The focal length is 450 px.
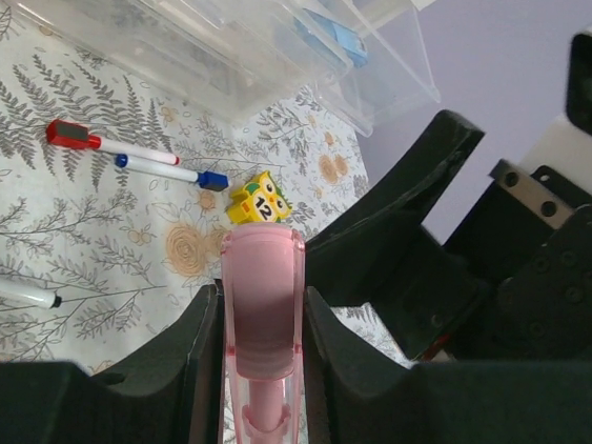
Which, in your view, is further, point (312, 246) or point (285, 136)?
point (285, 136)

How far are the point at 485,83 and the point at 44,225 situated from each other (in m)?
0.608

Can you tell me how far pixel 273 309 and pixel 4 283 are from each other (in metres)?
0.176

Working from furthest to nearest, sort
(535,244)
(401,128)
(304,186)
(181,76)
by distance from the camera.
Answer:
(401,128) > (304,186) > (181,76) > (535,244)

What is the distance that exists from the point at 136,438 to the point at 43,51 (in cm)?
33.6

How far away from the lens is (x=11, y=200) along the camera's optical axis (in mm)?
257

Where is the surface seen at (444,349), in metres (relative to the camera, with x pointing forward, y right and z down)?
(0.204, 0.066, 0.057)

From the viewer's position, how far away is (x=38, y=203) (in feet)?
0.886

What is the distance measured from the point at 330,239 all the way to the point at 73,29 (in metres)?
0.263

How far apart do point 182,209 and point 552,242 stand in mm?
272

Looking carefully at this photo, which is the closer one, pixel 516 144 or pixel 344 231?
pixel 344 231

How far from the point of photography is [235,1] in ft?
1.008

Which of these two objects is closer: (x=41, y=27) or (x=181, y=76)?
(x=41, y=27)

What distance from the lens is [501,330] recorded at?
184 millimetres

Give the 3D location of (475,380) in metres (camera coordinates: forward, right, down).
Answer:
(0.034, 0.013, 0.012)

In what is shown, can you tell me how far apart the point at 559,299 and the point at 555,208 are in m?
0.035

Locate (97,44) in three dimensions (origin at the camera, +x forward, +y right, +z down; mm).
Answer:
(331, -149, -133)

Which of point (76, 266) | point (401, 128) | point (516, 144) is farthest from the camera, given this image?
point (401, 128)

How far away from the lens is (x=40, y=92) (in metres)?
0.296

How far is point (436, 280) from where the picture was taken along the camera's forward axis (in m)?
0.202

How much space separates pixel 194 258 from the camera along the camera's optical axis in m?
0.357

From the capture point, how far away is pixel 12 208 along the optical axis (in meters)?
0.256

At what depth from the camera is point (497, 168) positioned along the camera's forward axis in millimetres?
193
